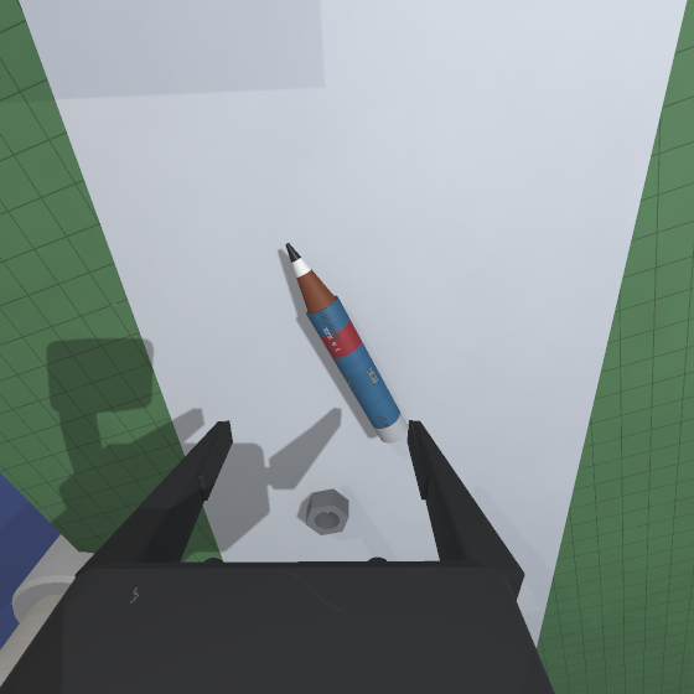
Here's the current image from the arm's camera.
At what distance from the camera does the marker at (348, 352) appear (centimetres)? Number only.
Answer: 17.8
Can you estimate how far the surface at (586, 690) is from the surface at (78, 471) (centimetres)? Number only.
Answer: 51.7
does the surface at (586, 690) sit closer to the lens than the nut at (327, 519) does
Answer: nope
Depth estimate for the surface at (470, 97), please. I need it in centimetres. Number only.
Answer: 15.0
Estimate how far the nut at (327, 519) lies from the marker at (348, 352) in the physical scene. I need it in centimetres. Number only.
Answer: 13.4
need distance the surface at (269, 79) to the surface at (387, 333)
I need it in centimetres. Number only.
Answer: 12.5
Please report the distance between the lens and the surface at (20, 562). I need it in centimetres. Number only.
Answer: 149.8
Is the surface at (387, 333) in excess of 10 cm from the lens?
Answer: yep
